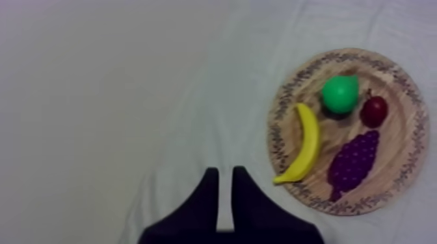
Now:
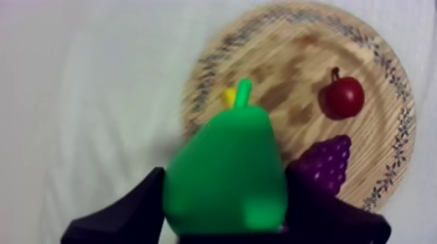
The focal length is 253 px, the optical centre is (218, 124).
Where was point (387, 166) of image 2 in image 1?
[409, 153]
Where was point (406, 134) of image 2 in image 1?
[422, 129]
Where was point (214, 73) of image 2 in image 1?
[291, 95]
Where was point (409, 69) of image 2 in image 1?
[421, 85]
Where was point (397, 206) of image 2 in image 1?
[422, 187]
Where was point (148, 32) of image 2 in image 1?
[248, 70]
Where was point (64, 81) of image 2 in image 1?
[183, 100]
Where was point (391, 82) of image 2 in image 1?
[407, 94]
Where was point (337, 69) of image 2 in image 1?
[369, 90]
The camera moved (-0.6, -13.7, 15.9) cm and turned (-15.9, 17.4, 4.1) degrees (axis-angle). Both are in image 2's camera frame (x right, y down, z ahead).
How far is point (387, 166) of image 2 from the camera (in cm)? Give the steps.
Same point in image 1: (409, 153)
Lens distortion: too large to triangulate
Depth by eye ≈ 28.7 cm
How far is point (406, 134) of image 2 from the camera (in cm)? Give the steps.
Same point in image 1: (422, 129)
Lens distortion: too large to triangulate
Depth by eye ≈ 27.8 cm
